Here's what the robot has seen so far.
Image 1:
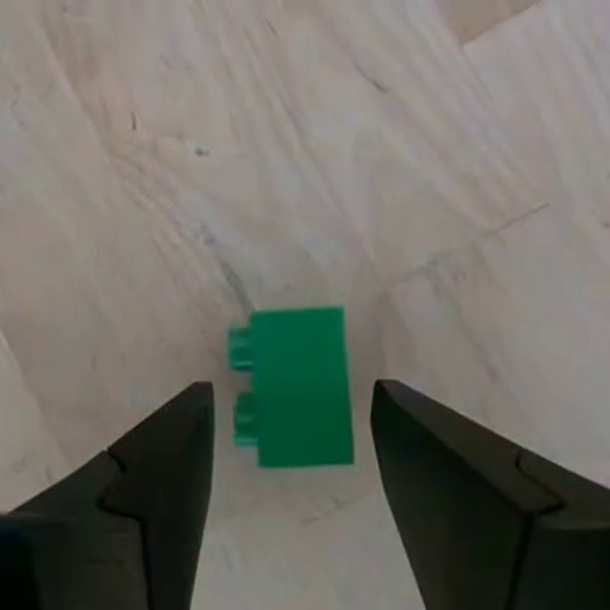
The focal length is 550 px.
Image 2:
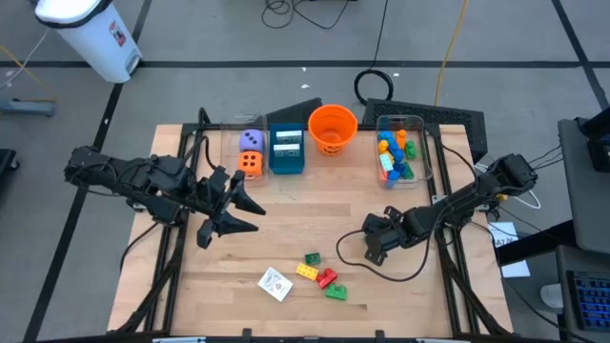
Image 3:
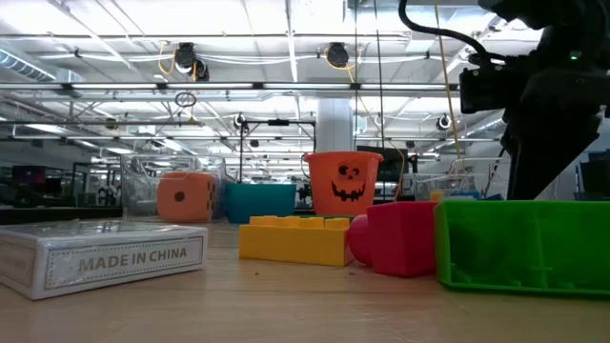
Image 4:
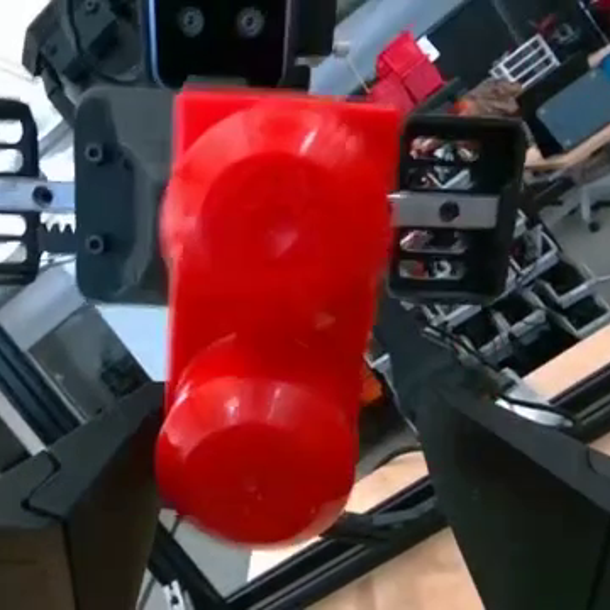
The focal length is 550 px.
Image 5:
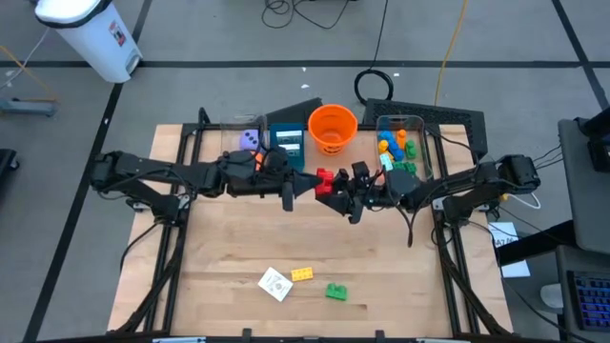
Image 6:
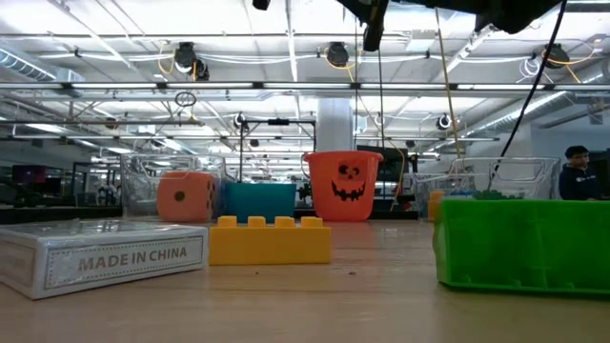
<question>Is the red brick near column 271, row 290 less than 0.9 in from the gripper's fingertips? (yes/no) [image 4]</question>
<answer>No.</answer>
